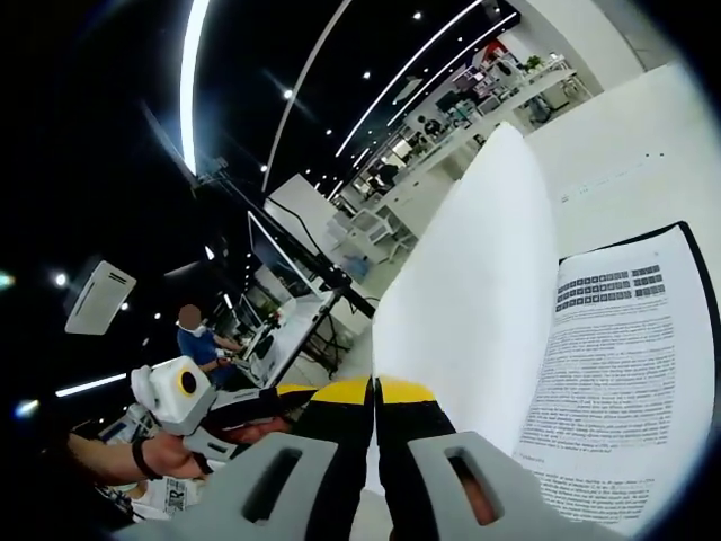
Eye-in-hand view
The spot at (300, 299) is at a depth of 2.1 feet.
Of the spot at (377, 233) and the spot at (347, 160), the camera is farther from the spot at (347, 160).
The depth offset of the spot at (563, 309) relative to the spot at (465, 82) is -10.0 feet.
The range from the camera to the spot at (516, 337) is 0.7 feet.
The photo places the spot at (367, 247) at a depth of 11.9 feet.
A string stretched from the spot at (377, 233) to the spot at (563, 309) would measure 10.6 feet.
